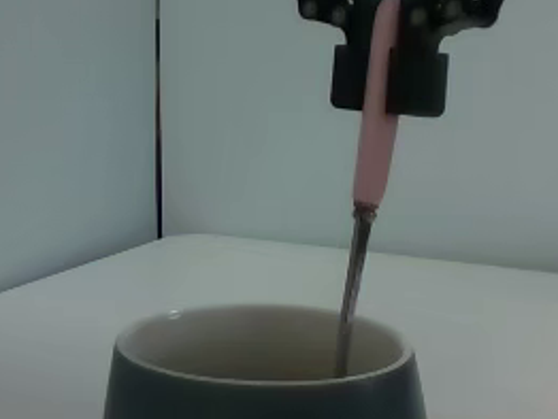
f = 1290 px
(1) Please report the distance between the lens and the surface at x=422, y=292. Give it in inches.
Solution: 32.0 inches
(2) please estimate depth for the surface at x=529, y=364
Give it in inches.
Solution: 26.2 inches
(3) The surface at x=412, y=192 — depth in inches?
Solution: 35.6 inches
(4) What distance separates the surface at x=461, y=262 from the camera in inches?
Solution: 35.3 inches
